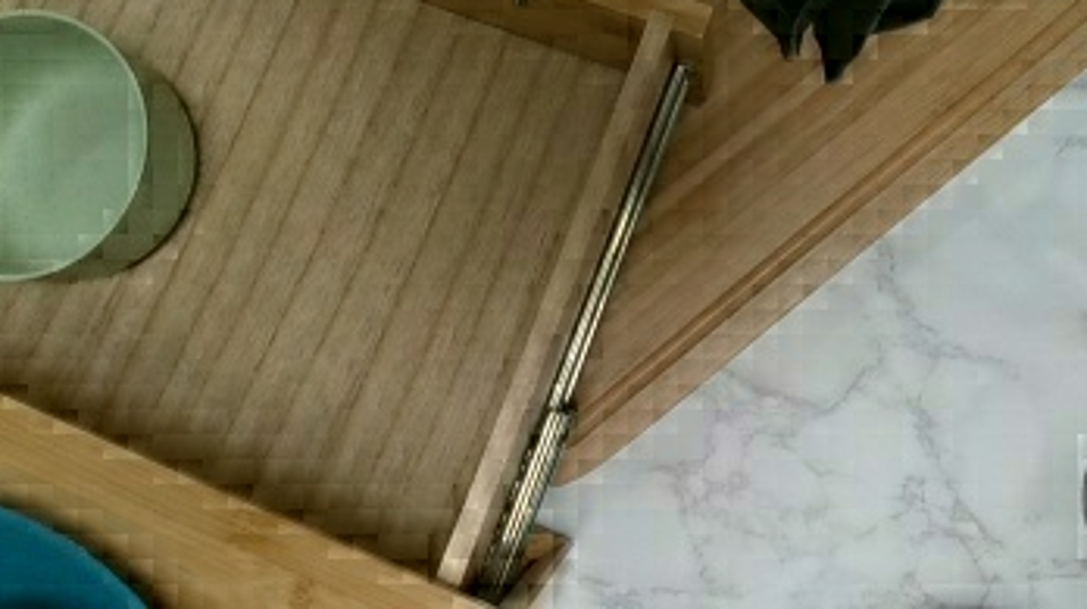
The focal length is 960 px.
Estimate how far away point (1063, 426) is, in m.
0.429
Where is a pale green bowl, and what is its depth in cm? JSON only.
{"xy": [42, 142], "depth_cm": 44.7}
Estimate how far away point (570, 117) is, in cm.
42.9
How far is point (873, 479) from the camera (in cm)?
43.3
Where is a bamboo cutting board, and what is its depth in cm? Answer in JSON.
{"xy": [829, 201], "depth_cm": 43.2}
